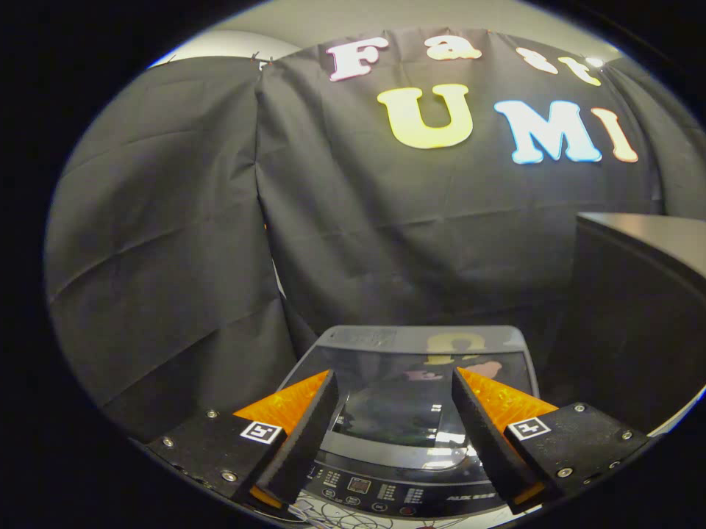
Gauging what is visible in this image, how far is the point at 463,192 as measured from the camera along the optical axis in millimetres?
625

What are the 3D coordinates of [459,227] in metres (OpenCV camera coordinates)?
(0.304, -0.128, 0.645)

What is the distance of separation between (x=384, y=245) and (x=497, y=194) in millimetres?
390

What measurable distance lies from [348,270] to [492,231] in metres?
0.46

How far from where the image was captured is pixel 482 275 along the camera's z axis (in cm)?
64.7

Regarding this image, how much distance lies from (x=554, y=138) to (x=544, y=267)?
0.51m

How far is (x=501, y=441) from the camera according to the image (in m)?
0.05

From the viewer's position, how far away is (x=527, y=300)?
619 millimetres

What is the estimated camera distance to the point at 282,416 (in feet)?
0.29

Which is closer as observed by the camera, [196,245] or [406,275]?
[196,245]

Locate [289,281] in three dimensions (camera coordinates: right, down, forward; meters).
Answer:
(-0.216, 0.064, 0.792)

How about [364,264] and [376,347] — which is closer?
[376,347]

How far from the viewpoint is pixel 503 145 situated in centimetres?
55.5

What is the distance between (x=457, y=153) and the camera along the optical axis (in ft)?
2.00

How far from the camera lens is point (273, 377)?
0.69m

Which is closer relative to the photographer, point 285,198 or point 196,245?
point 196,245

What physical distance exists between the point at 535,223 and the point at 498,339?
1.672 ft

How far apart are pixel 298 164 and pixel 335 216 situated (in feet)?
0.77

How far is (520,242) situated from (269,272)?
79.0cm

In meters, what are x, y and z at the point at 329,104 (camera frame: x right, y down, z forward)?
(-0.118, -0.635, 0.661)

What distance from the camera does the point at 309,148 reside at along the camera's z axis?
686mm
